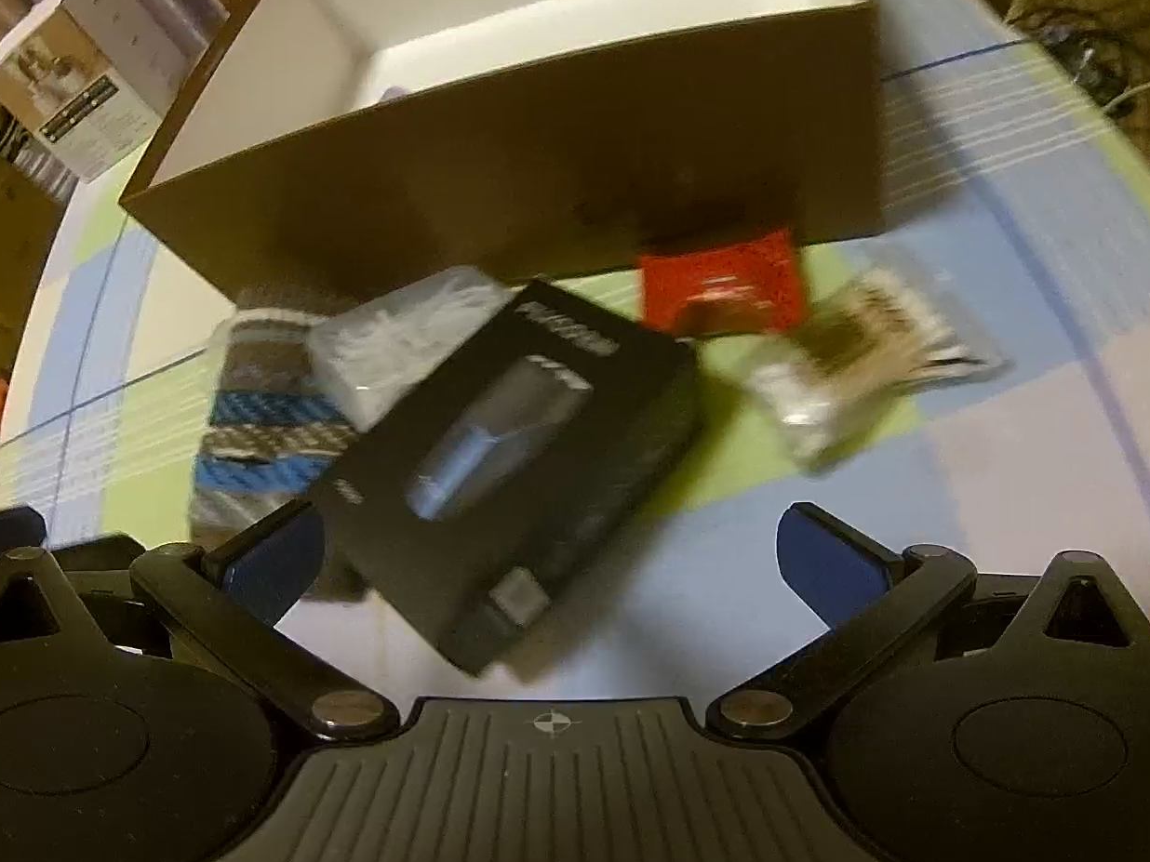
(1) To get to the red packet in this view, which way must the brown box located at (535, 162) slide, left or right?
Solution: Right.
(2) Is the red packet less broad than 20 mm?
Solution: No.
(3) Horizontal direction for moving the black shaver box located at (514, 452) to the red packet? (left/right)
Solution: Right.
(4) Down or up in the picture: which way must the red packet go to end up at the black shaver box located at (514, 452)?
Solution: Down.
